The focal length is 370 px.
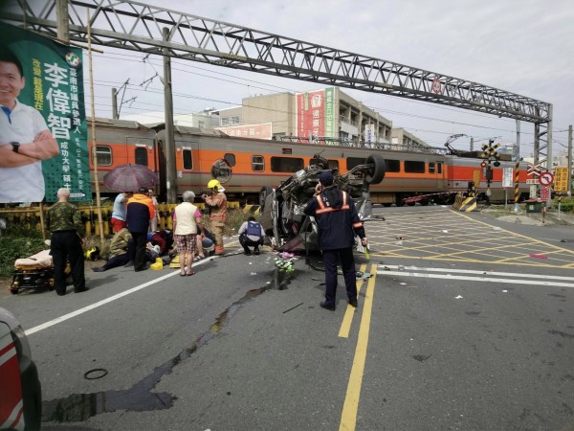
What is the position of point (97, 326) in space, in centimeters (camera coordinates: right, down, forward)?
(-234, 136, 462)

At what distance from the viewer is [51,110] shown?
335 inches

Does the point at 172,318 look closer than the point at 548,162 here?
Yes

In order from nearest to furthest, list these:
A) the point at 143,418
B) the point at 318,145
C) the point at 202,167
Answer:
the point at 143,418 < the point at 202,167 < the point at 318,145

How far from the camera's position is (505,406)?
2.90 m

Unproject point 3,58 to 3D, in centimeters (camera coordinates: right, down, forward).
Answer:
(-587, -324, 776)

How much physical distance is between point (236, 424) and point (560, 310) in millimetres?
4799

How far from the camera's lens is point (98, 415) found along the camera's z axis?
2.77 m

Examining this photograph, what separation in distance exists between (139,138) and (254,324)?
1245cm

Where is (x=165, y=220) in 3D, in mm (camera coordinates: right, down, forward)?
(-3911, 170, 12117)

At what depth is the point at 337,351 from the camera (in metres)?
3.84

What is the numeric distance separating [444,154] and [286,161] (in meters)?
14.7

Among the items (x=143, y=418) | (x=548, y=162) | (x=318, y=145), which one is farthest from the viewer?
(x=548, y=162)

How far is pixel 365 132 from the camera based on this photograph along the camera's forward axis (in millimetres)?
46625

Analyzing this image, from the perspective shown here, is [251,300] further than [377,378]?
Yes

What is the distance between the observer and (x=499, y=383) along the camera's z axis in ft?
10.6

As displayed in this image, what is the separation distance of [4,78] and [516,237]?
14742 millimetres

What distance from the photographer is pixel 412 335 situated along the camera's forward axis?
4.25 metres

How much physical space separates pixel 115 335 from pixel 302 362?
223 cm

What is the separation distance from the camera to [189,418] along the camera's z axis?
8.96ft

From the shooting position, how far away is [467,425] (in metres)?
2.66

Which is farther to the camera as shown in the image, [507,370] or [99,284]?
[99,284]

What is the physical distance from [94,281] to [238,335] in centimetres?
406
